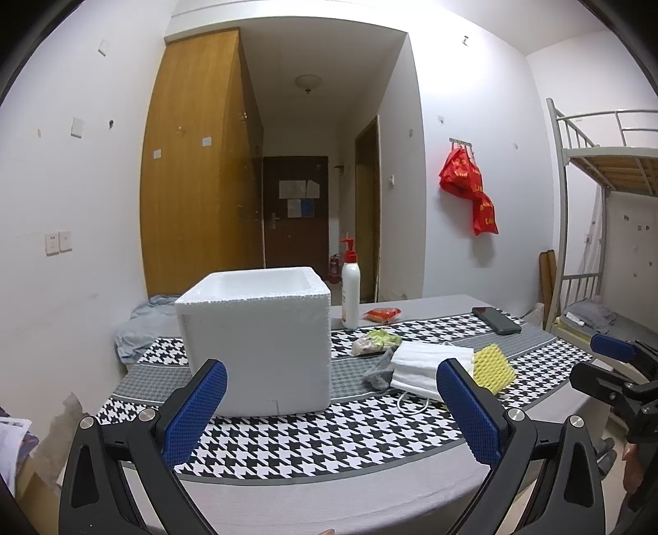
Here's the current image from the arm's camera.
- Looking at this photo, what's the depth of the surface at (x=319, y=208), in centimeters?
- 396.9 cm.
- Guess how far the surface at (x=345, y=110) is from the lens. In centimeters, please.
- 294.2 cm.
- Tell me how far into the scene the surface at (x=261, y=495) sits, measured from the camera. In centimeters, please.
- 17.5 cm.
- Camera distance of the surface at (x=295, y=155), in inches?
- 145.1 in.
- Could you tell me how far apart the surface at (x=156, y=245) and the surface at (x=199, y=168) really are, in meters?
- 0.559 m.
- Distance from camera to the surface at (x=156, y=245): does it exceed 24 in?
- Yes.
